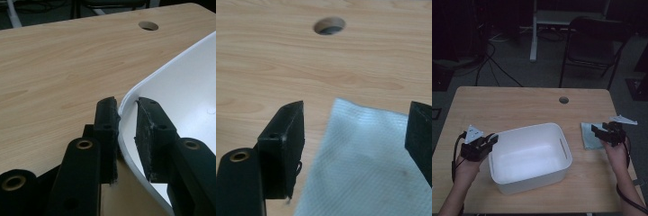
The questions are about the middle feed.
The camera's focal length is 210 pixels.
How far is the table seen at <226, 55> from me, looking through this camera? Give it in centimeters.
about 32.1 cm

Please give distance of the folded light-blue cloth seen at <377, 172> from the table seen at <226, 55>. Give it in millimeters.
about 274 mm

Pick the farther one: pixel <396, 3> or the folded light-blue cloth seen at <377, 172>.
pixel <396, 3>

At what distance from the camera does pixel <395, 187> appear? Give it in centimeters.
about 16.2 cm

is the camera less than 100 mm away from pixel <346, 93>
no

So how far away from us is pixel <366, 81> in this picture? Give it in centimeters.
about 24.1 cm

